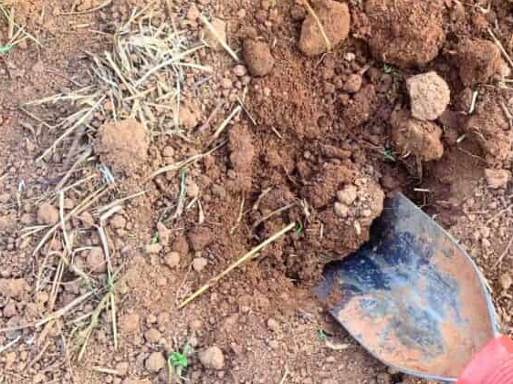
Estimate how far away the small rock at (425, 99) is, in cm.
41.5
